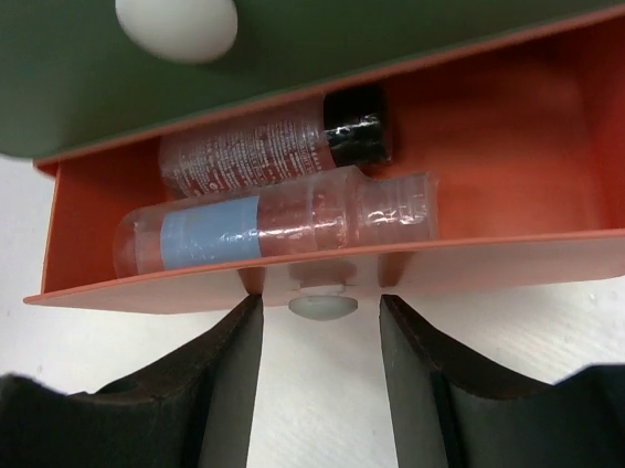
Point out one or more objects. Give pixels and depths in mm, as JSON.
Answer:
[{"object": "white knob", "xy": [321, 305], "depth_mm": 157}, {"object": "orange drawer", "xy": [540, 254], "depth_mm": 109}]

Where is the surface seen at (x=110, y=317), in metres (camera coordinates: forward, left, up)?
(0.308, 0.142, -0.059)

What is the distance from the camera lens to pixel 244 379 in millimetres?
115

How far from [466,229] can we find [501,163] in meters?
0.028

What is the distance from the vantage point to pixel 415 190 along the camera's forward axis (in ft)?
0.463

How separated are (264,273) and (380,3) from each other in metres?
0.074

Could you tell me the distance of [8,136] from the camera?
0.122m

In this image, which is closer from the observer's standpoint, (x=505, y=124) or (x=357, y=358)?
(x=505, y=124)

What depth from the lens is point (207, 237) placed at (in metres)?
0.152

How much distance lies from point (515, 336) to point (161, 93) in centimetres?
19.2

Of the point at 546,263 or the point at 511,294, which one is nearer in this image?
the point at 546,263

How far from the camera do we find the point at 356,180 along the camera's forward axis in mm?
148

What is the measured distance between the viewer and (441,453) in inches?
2.85

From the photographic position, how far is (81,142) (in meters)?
0.126

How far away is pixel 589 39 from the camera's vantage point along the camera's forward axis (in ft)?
0.456

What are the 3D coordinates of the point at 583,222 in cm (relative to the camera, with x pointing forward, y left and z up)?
(14.5, -9.3, 0.4)

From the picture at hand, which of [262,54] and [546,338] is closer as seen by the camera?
[262,54]

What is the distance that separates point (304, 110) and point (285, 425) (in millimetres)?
172
